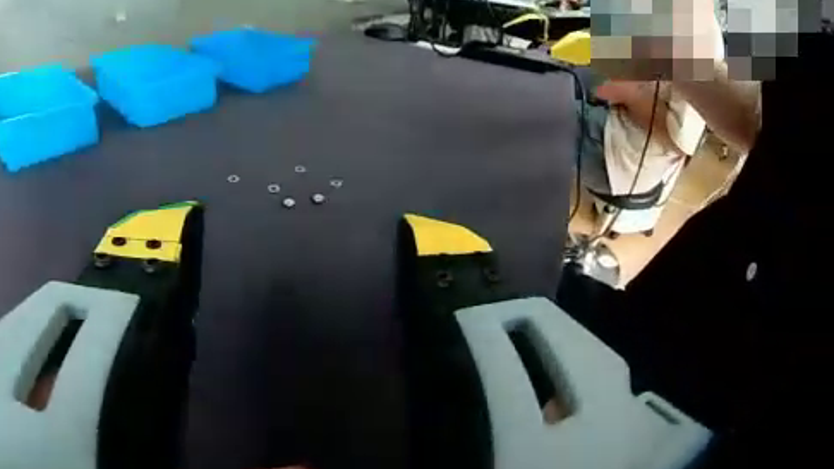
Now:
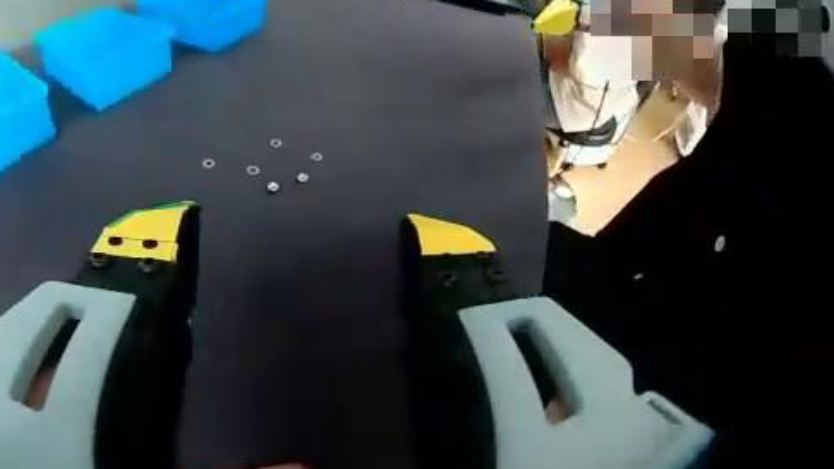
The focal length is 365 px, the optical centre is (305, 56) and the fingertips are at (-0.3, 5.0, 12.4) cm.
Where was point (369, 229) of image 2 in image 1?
[378, 247]
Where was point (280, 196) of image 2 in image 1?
[295, 211]
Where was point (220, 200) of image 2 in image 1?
[235, 209]
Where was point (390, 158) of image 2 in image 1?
[409, 190]
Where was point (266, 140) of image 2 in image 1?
[292, 166]
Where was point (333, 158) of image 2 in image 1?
[354, 186]
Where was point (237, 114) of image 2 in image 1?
[269, 143]
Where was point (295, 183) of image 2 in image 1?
[311, 203]
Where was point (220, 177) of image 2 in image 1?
[240, 191]
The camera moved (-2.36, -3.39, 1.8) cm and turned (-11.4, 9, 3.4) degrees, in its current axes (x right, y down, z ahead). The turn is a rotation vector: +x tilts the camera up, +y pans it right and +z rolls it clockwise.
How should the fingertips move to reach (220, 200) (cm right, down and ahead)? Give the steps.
Same point in image 1: (235, 209)
Lens distortion: small
Without the rotation = (235, 209) rotated by (11.4, -9, -3.4) degrees = (187, 139)
Disparity in y = 139 − 200 = -61 px
Pixels from centre = 139 − 56 = 83 px
Depth = (focal length × move down − pixels from centre × move ahead) ÷ disparity = (365 × (-3.39) − 83 × 1.8) ÷ (-61) = (-1237.35 − 149.4) ÷ (-61) = -1386.75 ÷ (-61) = 22.7 cm
Right of the camera ≈ -5.8 cm
Down from the camera ≈ 9.7 cm
From the fingertips = (right, down, depth) − fingertips = (-5.8, 9.7, 22.7) − (-0.3, 5.0, 12.4) = (-5.5, 4.7, 10.3) cm
Between the fingers? no
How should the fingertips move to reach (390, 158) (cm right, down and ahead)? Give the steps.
Same point in image 1: (409, 190)
Lens distortion: too large to triangulate
Depth by eye ≈ 28.0 cm
Right of the camera ≈ 6.8 cm
Down from the camera ≈ 8.2 cm
From the fingertips = (right, down, depth) − fingertips = (6.8, 8.2, 28.0) − (-0.3, 5.0, 12.4) = (7.1, 3.2, 15.6) cm
Between the fingers? no
